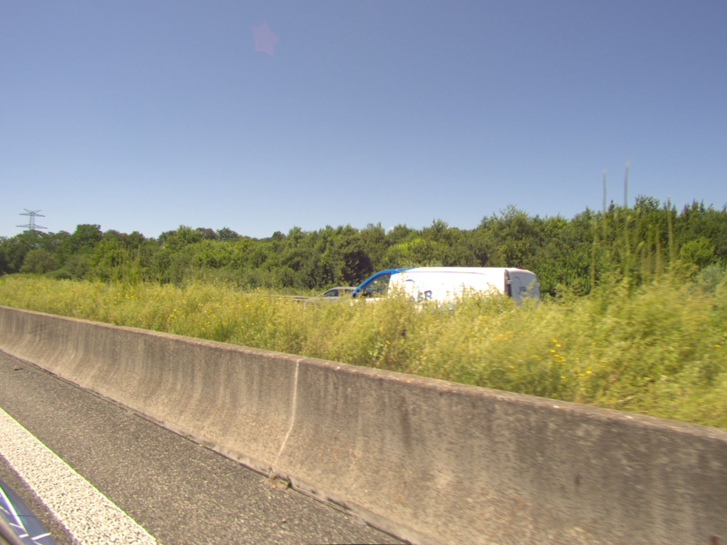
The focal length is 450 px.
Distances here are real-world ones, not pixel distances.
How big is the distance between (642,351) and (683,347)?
23cm

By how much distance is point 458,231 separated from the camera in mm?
78761

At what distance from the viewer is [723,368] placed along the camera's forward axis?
2560mm

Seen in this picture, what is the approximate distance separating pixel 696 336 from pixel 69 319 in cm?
787

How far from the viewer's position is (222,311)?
6.13 meters

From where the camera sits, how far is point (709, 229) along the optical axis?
46978 mm

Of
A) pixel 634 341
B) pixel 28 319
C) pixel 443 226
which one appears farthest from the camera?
pixel 443 226

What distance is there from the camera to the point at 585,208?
55329mm

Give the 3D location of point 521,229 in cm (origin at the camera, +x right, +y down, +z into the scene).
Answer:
(2083, -548, 5963)

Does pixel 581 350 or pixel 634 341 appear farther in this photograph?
pixel 634 341

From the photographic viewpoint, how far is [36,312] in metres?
8.47

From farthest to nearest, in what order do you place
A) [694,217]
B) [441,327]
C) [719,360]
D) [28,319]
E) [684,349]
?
[694,217] > [28,319] > [441,327] > [684,349] > [719,360]

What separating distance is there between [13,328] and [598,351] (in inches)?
419

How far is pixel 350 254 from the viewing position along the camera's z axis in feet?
254

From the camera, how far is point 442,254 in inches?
1827

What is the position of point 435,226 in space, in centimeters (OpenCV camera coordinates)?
(1211, -751, 7640)

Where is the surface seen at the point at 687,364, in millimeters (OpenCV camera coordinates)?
(1734, 480, 2425)

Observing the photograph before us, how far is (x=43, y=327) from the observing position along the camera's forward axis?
308 inches

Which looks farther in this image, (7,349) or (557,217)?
(557,217)

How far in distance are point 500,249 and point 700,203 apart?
23.6 metres

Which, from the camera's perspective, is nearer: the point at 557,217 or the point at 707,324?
the point at 707,324

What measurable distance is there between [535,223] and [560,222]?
3.18m

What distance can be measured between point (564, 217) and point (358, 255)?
3362 cm
